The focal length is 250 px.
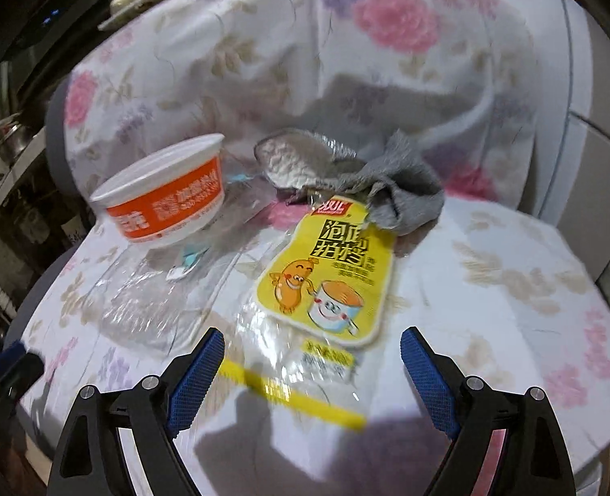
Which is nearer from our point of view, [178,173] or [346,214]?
[178,173]

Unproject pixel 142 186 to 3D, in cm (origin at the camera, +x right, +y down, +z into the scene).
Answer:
(-12.2, -4.8, 15.5)

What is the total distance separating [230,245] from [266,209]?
74 millimetres

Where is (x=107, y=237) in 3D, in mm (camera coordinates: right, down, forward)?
(-339, -24, 329)

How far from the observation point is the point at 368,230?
196mm

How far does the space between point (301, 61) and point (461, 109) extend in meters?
0.20

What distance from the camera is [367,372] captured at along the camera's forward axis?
0.13 m

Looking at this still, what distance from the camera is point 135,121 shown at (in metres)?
0.25

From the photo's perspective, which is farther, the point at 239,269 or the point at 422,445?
the point at 239,269

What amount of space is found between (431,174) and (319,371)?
24.8 centimetres

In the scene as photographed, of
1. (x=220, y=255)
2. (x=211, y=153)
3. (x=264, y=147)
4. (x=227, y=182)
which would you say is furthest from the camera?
(x=227, y=182)

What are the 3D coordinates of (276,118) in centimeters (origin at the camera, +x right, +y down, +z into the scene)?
(-3.5, -15.5, 26.9)

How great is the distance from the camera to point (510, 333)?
0.13m

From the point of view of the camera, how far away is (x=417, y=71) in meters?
0.21

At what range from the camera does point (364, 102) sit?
249mm

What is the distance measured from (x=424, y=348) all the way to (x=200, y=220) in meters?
0.20

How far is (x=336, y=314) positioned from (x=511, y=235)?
0.719 feet

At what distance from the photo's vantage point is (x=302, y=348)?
14.6 centimetres

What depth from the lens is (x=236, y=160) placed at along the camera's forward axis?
306 mm

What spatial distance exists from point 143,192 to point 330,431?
7.99 inches

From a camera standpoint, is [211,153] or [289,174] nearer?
[211,153]

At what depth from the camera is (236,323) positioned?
0.537ft

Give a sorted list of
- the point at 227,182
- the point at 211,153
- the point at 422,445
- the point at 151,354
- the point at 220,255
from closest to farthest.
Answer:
the point at 422,445 → the point at 151,354 → the point at 211,153 → the point at 220,255 → the point at 227,182
